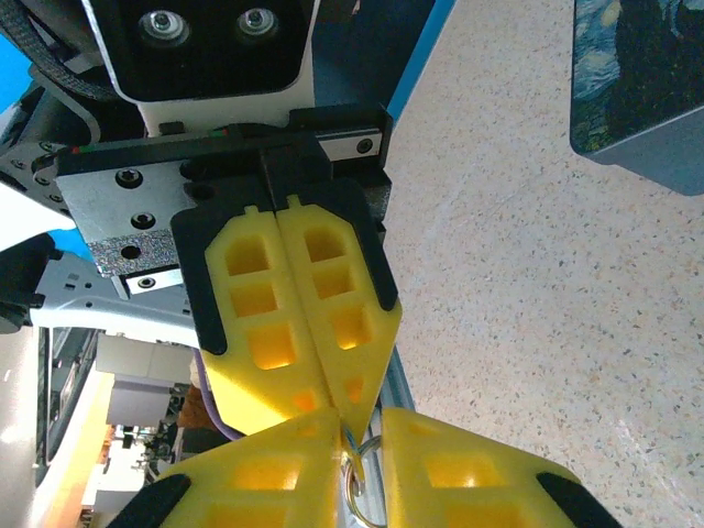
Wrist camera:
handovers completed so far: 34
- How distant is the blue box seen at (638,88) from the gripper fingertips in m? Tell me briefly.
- That's about 0.176 m.
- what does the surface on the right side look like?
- pale and speckled
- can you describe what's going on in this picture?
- two grippers with yellow fingers meet near the bottom of the view, with a metal ring where their tips come together. a dark blue box-like object with a swirly painted design is at the top right, over a pale speckled surface. part of a cluttered room shows in the lower left.
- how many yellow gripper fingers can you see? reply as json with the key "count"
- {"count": 4}
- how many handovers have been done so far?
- 34 handovers have been completed so far.
